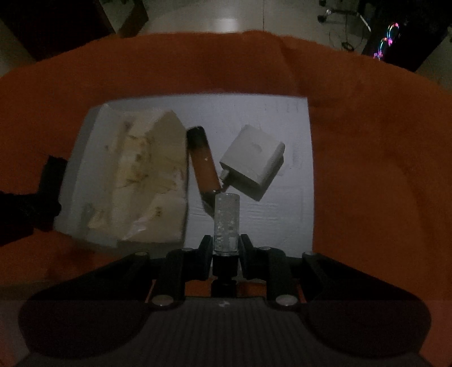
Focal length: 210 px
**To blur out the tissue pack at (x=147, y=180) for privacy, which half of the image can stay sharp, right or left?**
right

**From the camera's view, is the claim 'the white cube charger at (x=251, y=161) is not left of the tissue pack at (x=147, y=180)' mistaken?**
no

